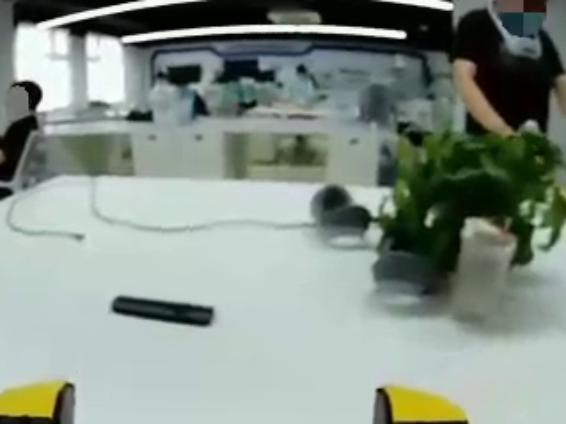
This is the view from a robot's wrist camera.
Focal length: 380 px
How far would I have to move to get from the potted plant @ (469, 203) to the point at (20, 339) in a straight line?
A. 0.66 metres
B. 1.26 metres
A
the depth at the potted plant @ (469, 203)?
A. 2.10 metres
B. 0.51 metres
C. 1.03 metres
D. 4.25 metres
B
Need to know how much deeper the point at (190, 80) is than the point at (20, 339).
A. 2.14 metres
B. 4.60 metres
B
